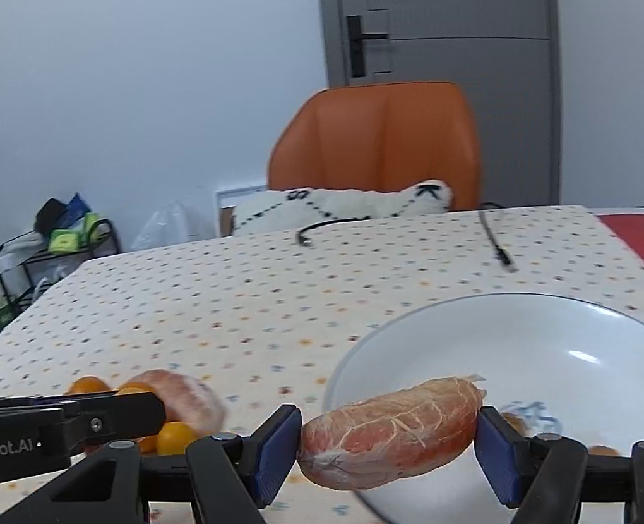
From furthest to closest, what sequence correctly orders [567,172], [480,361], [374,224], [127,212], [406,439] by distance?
[127,212] → [567,172] → [374,224] → [480,361] → [406,439]

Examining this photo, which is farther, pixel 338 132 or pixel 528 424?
pixel 338 132

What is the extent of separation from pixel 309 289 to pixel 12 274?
2.09 m

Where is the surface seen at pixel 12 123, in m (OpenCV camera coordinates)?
(-1.473, -0.668, 1.796)

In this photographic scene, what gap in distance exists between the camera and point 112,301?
1.631ft

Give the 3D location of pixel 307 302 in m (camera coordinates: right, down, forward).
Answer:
(-0.013, 0.036, 0.420)

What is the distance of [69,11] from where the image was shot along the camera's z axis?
5.251 ft

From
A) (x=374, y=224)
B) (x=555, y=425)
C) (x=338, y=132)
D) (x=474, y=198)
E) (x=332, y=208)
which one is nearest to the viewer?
(x=555, y=425)

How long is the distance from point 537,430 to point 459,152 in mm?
707

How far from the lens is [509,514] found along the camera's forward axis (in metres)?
0.18

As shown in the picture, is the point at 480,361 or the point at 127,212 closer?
the point at 480,361

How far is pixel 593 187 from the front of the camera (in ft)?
4.65

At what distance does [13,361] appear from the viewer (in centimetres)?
40.2

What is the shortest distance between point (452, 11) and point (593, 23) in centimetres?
52.4

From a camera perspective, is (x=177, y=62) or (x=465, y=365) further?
(x=177, y=62)

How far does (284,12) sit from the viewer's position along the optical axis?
158.9cm

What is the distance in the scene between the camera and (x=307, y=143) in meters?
1.03

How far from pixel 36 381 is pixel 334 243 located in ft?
1.17

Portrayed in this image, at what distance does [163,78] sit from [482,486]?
6.136 ft

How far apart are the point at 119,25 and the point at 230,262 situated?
163.5cm

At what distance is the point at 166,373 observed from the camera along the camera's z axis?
0.31 meters

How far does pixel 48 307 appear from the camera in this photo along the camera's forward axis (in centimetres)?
51.3

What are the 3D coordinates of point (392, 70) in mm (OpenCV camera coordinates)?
(241, -713, 1636)
